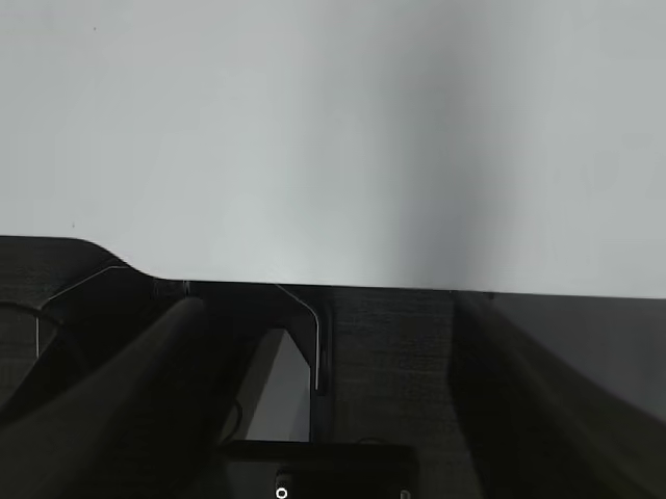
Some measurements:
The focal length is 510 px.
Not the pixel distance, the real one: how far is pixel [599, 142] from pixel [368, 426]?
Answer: 106.4 cm
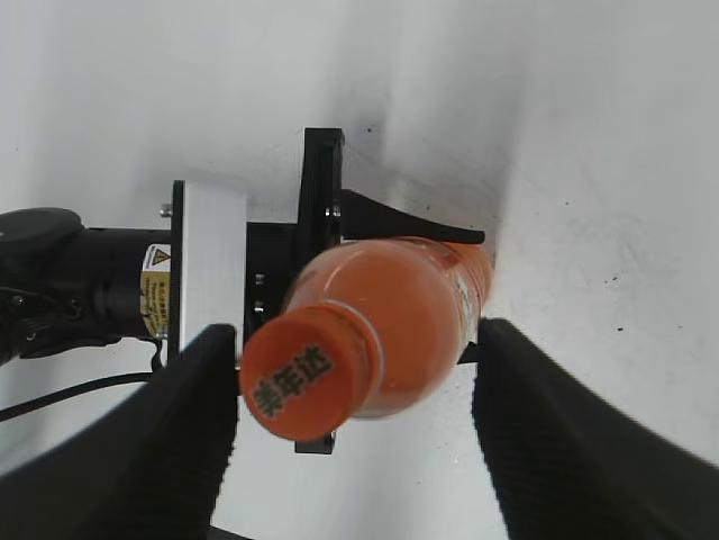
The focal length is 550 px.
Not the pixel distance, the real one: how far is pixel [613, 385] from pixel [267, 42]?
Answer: 30.9 cm
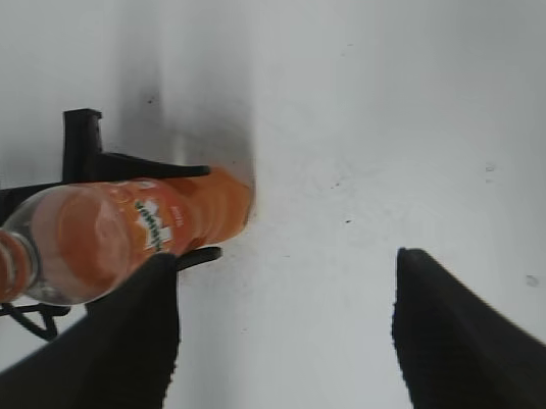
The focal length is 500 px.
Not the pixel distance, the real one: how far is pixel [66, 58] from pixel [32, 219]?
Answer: 27.4 cm
